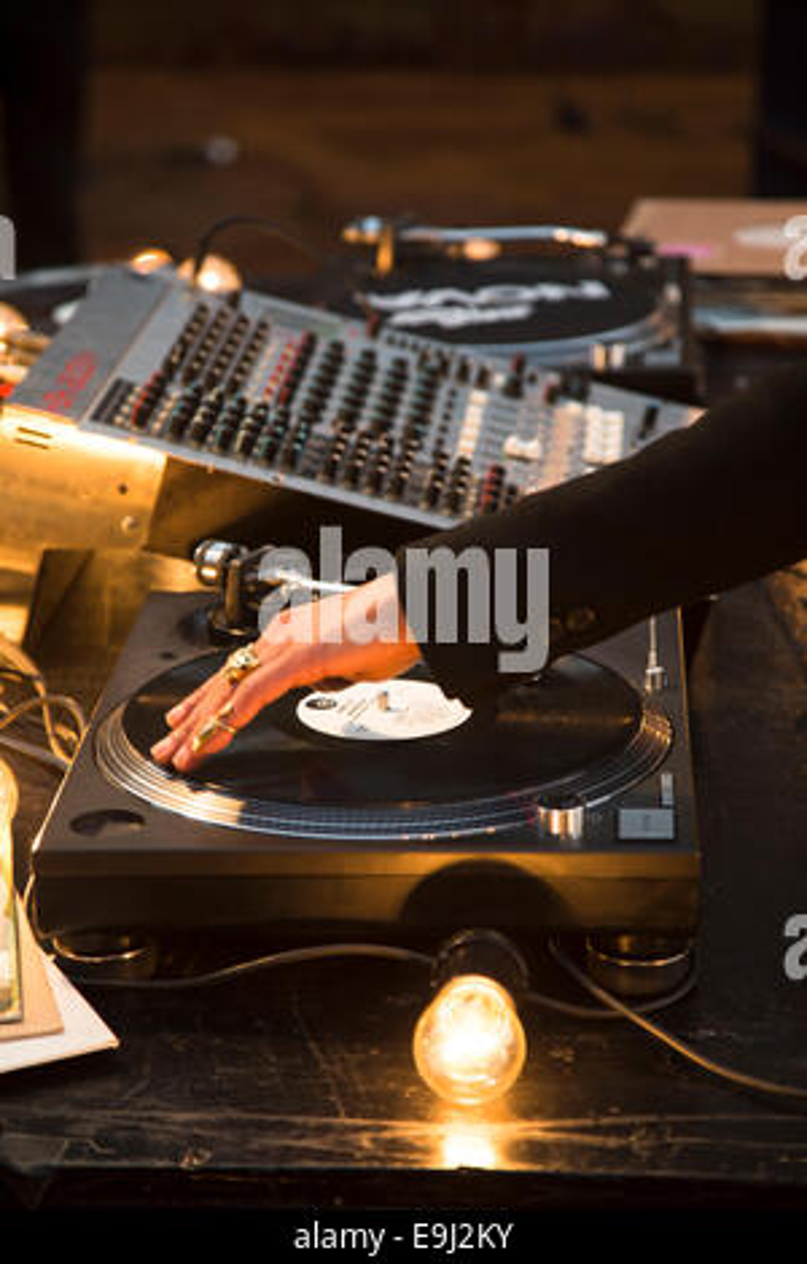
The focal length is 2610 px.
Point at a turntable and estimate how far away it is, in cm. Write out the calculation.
Pixel: (380, 800)
Endpoints: (52, 810), (692, 794)
Size in the image = √((692 − 52)² + (810 − 794)²) = 640 px
Physical size ≈ 36.9 cm
Depth = focal length × physical size / size in the image = 2610 × 36.9 / 640 = 150.5 cm
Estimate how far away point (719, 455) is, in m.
1.497
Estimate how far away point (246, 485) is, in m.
1.855
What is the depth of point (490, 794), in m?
1.509
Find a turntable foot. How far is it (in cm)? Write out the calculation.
Pixel: (638, 964)
Endpoints: (587, 961), (689, 964)
Size in the image = √((689 − 587)² + (964 − 961)²) = 102 px
Physical size ≈ 5.9 cm
Depth = focal length × physical size / size in the image = 2610 × 5.9 / 102 = 151.0 cm
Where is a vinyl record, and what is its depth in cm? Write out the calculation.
Pixel: (388, 773)
Endpoints: (103, 767), (668, 740)
Size in the image = √((668 − 103)² + (767 − 740)²) = 566 px
Physical size ≈ 33.8 cm
Depth = focal length × physical size / size in the image = 2610 × 33.8 / 566 = 155.9 cm
